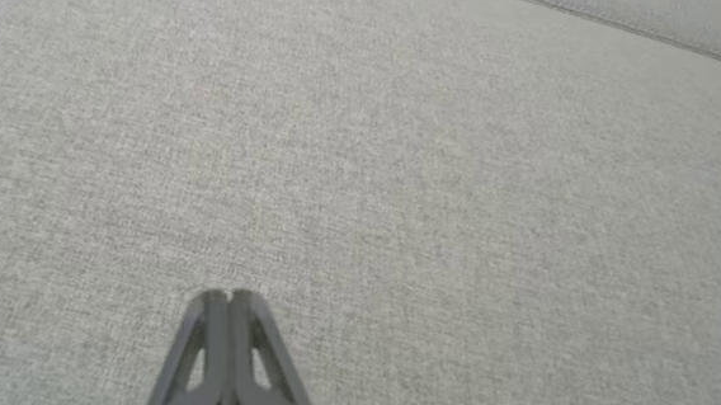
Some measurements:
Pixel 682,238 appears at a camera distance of 24 centimetres.
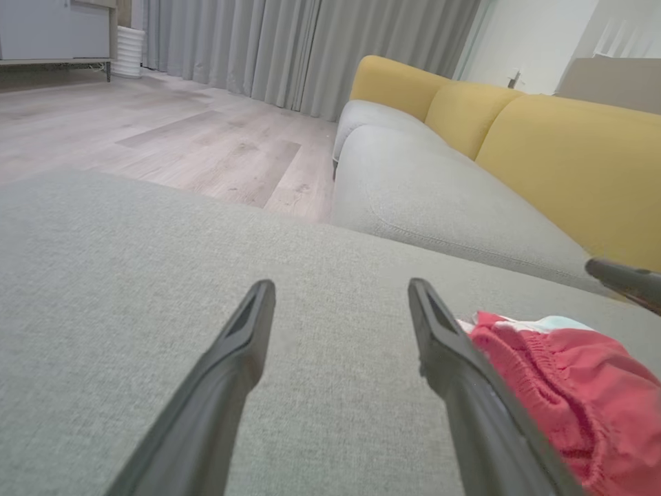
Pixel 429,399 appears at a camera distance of 21 centimetres.
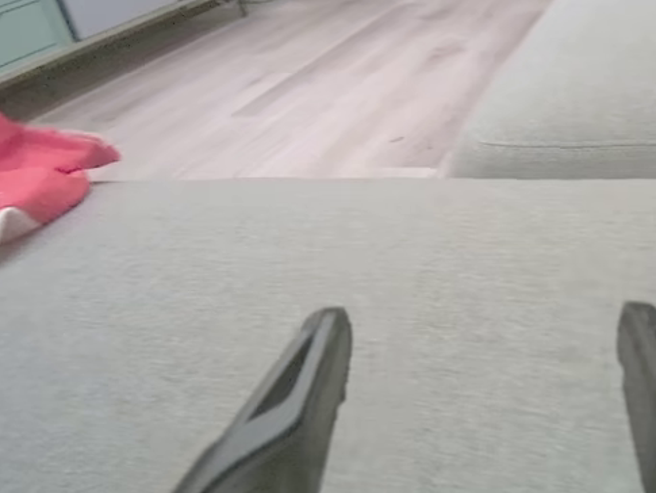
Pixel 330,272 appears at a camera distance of 34 centimetres.
